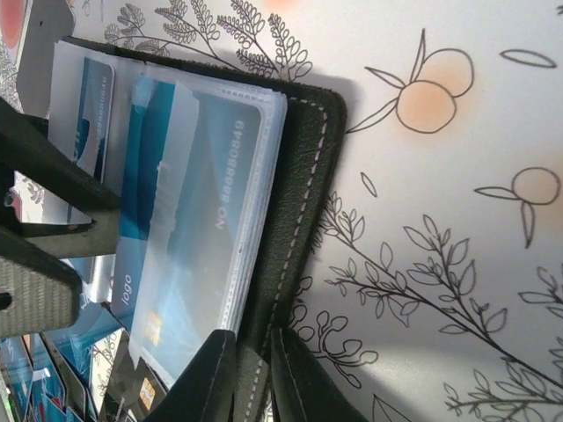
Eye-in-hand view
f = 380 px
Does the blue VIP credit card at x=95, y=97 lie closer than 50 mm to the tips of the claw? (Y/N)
N
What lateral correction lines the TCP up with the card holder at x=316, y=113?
I'd say 12 mm to the right.
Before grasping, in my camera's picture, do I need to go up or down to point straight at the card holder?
Head up to aim at the card holder.
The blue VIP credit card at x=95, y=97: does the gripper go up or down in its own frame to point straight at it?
Move up.
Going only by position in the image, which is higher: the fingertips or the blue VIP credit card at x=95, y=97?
The blue VIP credit card at x=95, y=97 is higher in the image.
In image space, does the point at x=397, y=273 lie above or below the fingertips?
In the picture, the point at x=397, y=273 is above the fingertips.
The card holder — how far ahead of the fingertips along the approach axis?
11 mm from the fingertips.
